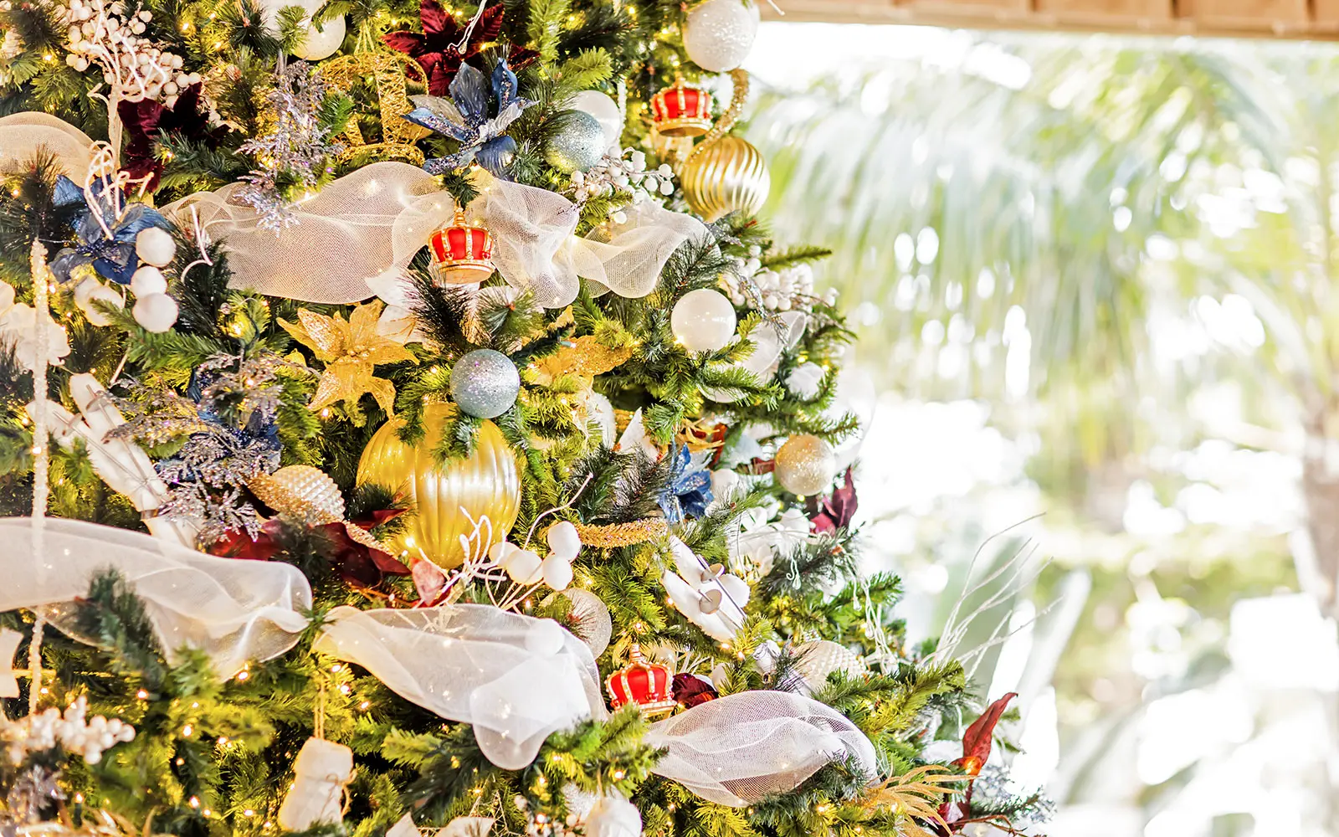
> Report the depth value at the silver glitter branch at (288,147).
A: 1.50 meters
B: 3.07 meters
A
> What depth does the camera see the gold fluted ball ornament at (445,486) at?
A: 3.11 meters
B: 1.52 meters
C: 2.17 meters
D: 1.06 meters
B
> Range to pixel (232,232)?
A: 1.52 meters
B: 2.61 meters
A
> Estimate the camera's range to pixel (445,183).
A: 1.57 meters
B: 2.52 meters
A
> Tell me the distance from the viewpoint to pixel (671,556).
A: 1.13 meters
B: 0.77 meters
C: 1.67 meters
C
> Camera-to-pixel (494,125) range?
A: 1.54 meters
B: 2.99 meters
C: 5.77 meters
A
